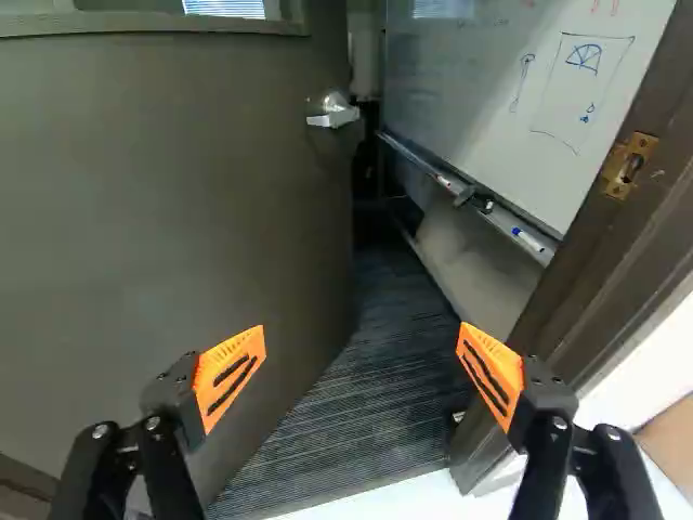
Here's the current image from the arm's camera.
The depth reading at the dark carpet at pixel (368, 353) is 123.7 centimetres.
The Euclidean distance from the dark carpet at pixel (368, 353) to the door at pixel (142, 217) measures 103.4 centimetres.
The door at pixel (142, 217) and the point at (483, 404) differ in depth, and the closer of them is the door at pixel (142, 217).
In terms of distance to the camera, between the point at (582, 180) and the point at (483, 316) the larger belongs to the point at (483, 316).
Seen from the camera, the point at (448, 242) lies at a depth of 149.1 centimetres.
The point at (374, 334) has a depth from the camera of 132.1 centimetres.
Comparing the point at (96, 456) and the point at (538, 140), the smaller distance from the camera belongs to the point at (96, 456).
